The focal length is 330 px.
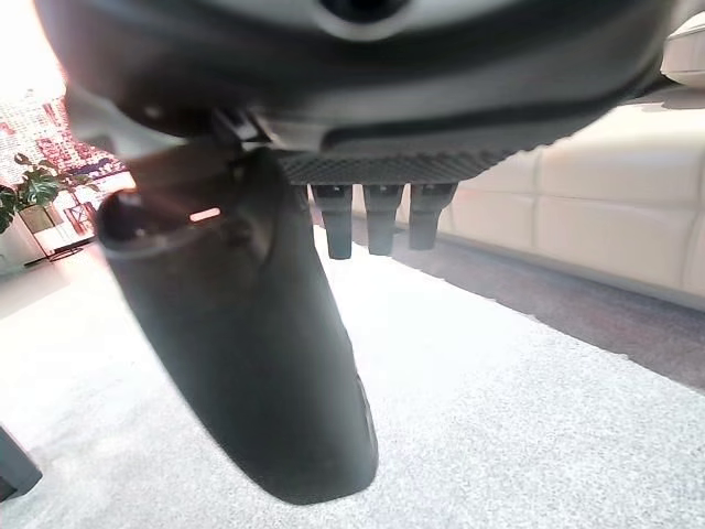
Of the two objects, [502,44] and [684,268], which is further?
[684,268]

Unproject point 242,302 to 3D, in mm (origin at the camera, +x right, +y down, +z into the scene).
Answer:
(-20, 5, 60)

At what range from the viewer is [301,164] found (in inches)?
2.63

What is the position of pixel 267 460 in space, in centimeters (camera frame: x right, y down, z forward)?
(-1.9, 4.1, 7.3)

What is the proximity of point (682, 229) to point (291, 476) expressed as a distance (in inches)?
24.98

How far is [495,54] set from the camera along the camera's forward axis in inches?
1.74

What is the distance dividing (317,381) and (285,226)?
1.32 inches

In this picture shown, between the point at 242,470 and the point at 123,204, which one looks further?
the point at 242,470

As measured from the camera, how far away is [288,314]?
65 millimetres

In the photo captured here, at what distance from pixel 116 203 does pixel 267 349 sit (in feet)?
0.115

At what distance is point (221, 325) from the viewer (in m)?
0.060

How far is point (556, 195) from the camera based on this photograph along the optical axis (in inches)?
24.61

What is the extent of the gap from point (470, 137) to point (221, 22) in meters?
0.040

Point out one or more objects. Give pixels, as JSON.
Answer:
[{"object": "pale sofa", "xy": [594, 198]}]

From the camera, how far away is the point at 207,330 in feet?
0.197

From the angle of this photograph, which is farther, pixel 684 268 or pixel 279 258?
pixel 684 268

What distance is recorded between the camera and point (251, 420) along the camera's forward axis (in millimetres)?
69

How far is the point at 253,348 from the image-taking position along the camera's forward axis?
64 millimetres
